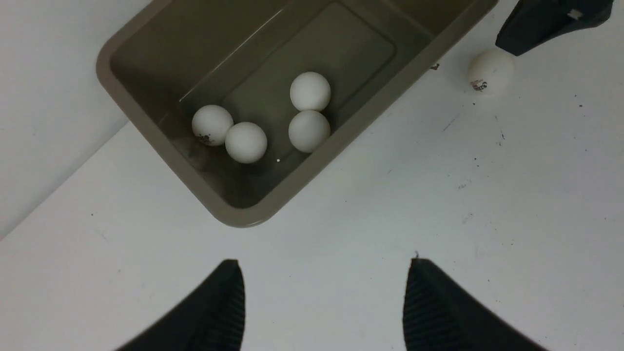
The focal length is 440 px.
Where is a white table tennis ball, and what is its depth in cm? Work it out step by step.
Location: (310, 90)
Endpoints: (290, 91), (330, 91)
Apparent span = 330 − 290 = 40 px
Physical span ≈ 3.9 cm
Distance = focal length × physical span / apparent span = 440 × 3.9 / 40 = 42.9 cm
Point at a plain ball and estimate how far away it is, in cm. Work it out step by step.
Location: (245, 139)
Endpoints: (225, 142), (267, 142)
Apparent span = 267 − 225 = 42 px
Physical span ≈ 3.9 cm
Distance = focal length × physical span / apparent span = 440 × 3.9 / 42 = 40.9 cm
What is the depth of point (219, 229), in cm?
43.3
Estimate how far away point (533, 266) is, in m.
0.379
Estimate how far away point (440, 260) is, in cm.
38.9
